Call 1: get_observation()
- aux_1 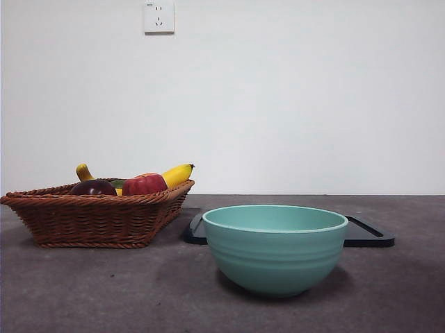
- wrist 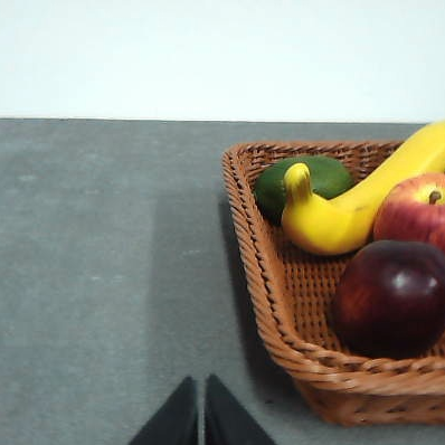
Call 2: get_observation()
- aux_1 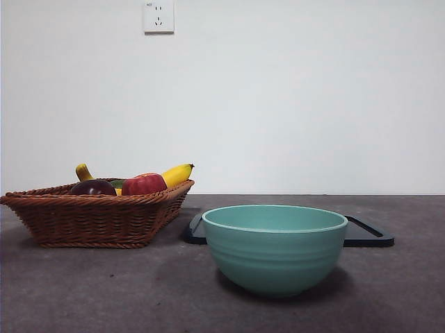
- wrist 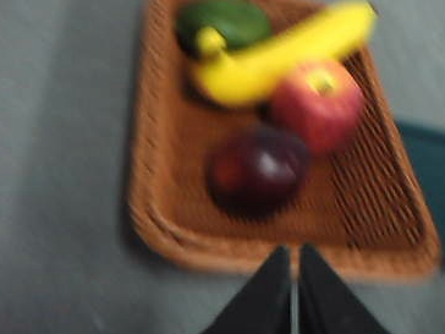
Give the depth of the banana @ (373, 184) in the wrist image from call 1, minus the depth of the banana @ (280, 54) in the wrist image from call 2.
-5.9 centimeters
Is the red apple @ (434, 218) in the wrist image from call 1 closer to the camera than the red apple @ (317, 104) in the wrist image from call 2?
yes
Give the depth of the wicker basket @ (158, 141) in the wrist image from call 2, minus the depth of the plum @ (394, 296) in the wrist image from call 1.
6.5 centimeters
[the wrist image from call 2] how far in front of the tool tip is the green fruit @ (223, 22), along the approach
34.1 centimeters
